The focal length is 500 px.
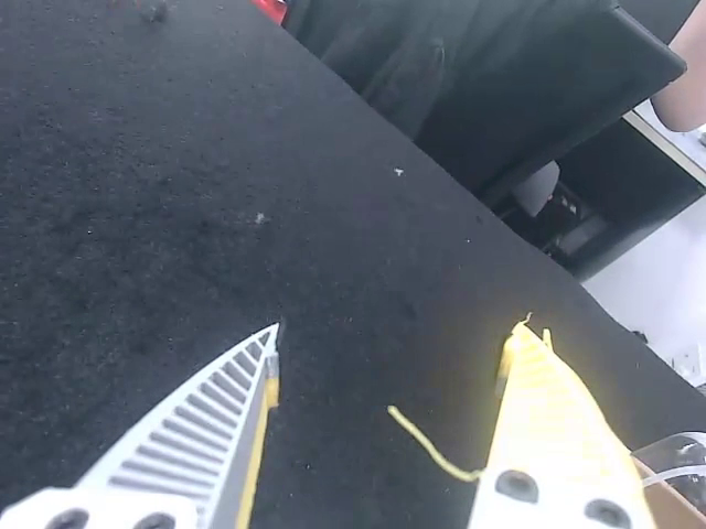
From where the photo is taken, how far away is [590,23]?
0.51 m

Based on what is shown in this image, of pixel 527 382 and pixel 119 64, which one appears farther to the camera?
pixel 119 64

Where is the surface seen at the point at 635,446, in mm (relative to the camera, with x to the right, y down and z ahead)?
(187, 120, 318)

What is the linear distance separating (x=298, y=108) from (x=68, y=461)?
28.0 centimetres

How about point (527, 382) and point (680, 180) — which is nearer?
point (527, 382)

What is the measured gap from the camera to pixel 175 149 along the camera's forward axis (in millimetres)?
278

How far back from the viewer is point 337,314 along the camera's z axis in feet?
0.85

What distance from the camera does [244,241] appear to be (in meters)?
0.26

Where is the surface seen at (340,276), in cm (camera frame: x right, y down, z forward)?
(0.0, 1.0, 27.9)

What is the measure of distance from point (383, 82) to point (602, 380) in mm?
426

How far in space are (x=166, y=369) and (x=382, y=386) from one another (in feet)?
0.34

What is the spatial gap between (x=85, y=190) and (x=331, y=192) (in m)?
0.15

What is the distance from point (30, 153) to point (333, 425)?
0.599ft

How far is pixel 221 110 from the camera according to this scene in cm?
32.2

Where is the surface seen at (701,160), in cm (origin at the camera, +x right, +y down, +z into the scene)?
(101.9, -27.6, 141.6)

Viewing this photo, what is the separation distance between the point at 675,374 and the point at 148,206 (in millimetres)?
416

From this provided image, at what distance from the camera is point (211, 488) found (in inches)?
3.13

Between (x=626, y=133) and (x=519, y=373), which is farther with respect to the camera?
(x=626, y=133)

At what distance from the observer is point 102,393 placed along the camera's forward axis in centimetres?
17.8

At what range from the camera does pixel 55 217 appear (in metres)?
0.21

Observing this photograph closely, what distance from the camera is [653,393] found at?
0.37 meters

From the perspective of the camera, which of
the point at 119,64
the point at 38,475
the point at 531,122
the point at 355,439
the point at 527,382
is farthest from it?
the point at 531,122

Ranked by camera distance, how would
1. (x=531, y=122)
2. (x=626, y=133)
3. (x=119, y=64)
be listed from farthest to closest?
(x=626, y=133), (x=531, y=122), (x=119, y=64)
